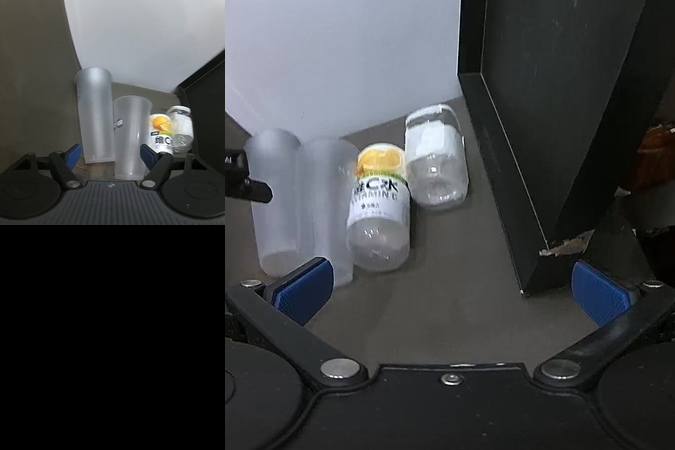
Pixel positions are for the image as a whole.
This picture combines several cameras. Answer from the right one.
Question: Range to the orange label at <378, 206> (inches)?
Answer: Approximately 13.3 inches

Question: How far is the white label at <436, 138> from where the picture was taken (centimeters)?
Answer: Approximately 37.6 centimeters

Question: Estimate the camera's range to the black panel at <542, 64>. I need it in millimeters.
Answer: Approximately 303 millimeters

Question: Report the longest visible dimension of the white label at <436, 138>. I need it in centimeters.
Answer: Approximately 5.9 centimeters

